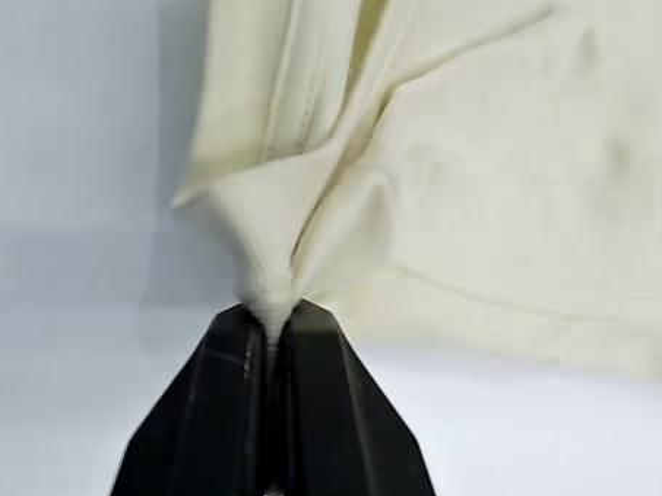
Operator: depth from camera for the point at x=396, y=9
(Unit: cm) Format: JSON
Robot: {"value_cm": 10.7}
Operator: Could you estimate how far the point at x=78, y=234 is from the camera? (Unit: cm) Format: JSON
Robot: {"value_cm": 9.6}
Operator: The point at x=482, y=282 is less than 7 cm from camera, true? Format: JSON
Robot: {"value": false}
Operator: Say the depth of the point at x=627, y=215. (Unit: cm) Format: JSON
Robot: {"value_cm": 15.4}
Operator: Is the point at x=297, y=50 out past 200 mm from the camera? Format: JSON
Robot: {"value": false}
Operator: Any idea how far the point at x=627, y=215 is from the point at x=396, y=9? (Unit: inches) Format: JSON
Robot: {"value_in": 4.0}
